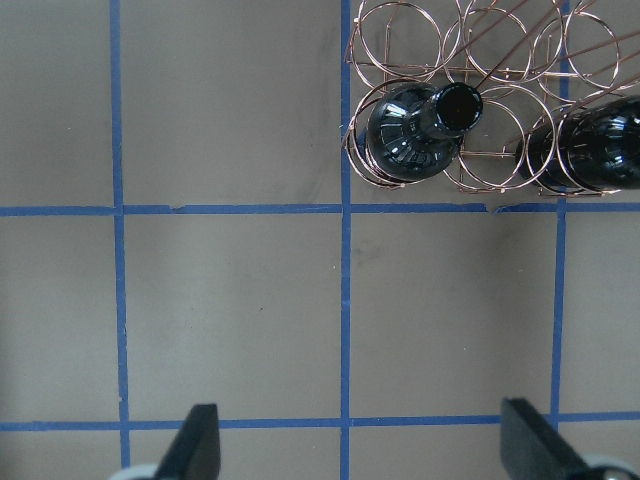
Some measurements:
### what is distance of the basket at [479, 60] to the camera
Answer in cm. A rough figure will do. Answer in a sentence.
The estimated depth of the basket at [479, 60] from the camera is 50 centimeters.

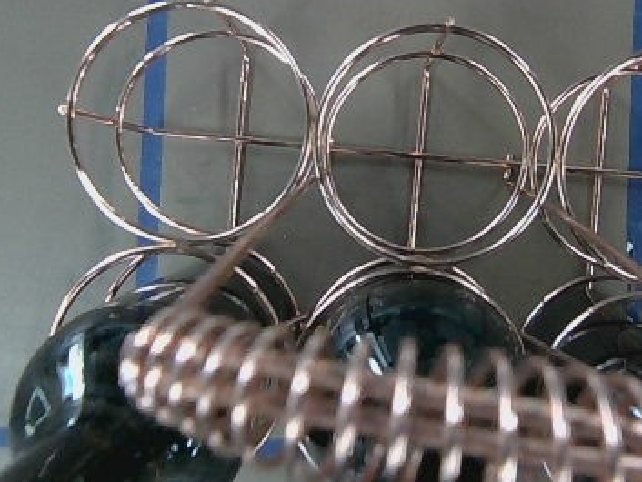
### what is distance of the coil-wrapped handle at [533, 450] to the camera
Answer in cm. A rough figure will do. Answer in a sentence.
The estimated depth of the coil-wrapped handle at [533, 450] from the camera is 9 centimeters.

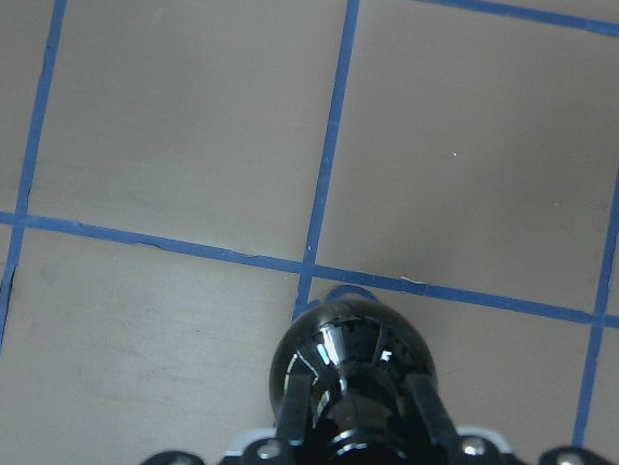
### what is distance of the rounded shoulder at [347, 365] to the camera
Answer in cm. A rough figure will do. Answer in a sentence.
The estimated depth of the rounded shoulder at [347, 365] from the camera is 19 centimeters.

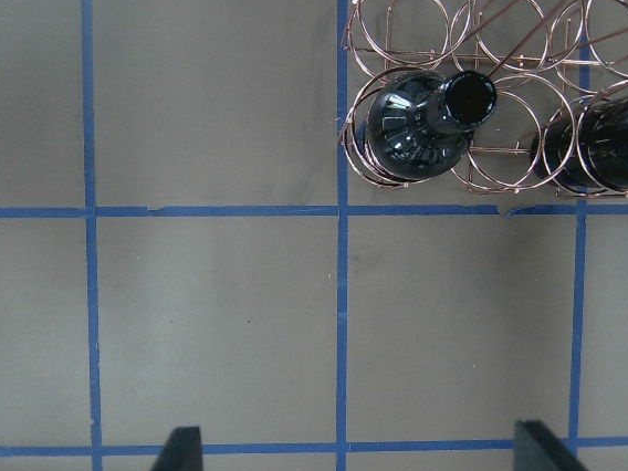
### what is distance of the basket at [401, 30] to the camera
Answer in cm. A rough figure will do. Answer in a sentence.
The estimated depth of the basket at [401, 30] from the camera is 49 centimeters.

